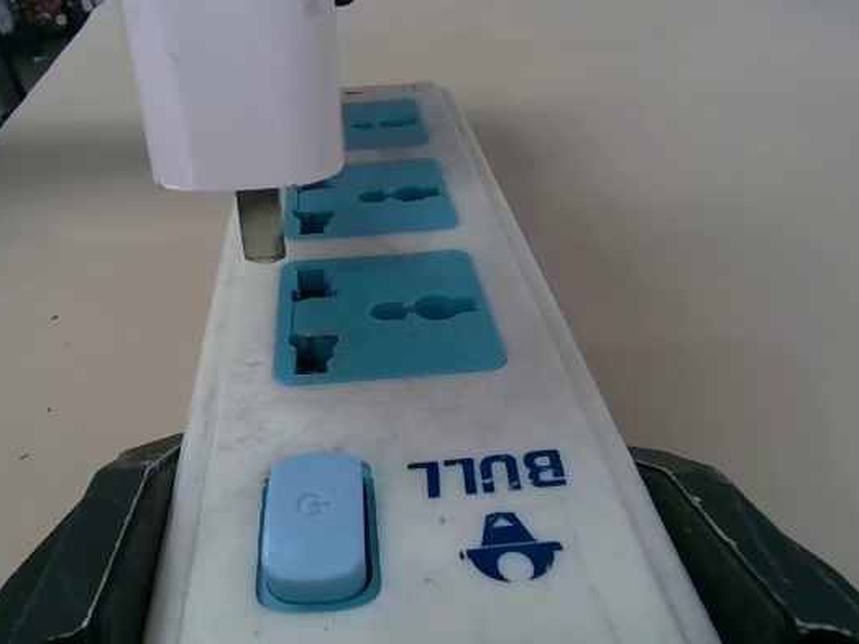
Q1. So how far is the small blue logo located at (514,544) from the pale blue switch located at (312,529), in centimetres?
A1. approx. 2.1 centimetres

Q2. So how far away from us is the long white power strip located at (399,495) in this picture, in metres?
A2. approx. 0.073 metres

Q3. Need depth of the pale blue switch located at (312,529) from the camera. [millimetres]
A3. approx. 68 millimetres

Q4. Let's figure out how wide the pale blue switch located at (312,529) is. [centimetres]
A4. approx. 1.1 centimetres

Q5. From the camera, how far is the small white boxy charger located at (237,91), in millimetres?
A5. approx. 75 millimetres

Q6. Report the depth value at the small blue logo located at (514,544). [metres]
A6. approx. 0.067 metres

